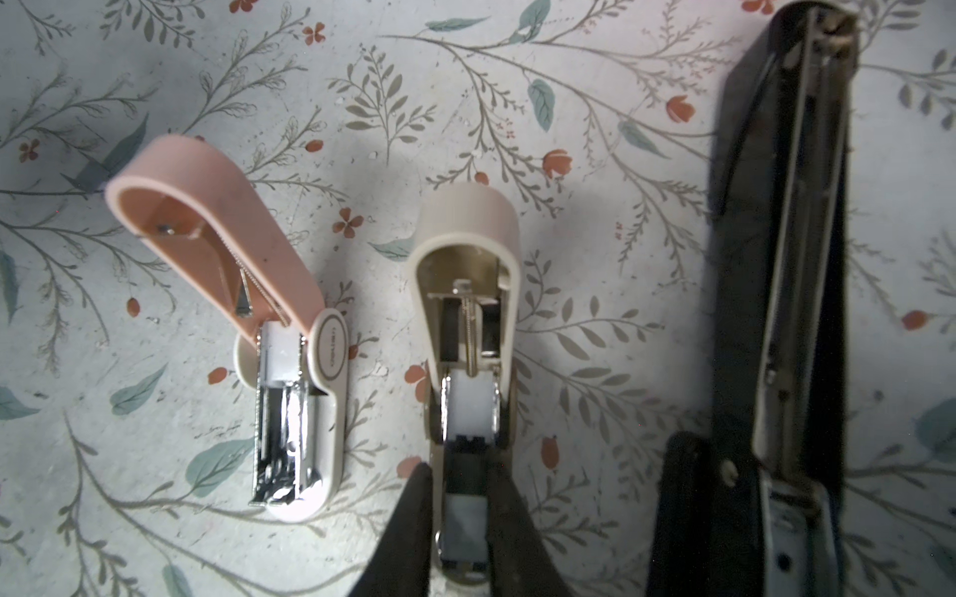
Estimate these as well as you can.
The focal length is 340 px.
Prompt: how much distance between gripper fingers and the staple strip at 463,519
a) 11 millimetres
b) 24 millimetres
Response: a)

